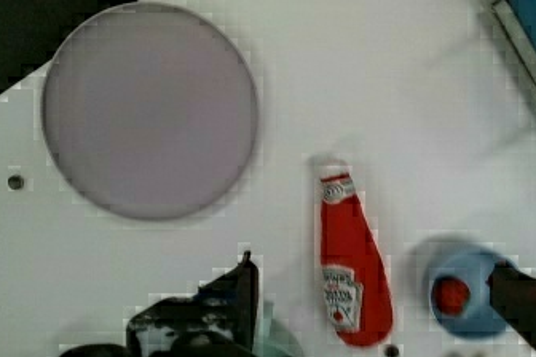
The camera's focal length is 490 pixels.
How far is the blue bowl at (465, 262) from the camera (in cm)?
56.6
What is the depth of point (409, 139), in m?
0.585
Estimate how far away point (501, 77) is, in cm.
58.8
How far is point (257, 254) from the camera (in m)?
0.575
